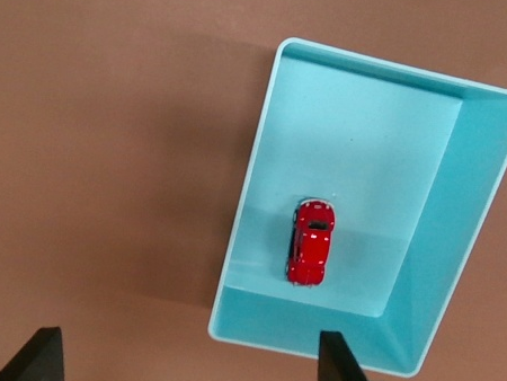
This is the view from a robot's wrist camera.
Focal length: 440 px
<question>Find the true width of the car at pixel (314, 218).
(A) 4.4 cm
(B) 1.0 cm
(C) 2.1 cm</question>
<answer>(A)</answer>
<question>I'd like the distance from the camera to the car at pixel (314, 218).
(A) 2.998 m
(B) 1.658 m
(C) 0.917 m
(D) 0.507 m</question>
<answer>(D)</answer>
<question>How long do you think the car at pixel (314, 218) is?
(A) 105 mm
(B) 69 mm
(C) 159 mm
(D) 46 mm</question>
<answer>(A)</answer>
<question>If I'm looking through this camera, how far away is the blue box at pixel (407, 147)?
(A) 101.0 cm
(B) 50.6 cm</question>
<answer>(B)</answer>
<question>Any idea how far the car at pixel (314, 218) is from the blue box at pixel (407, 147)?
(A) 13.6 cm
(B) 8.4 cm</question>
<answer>(A)</answer>
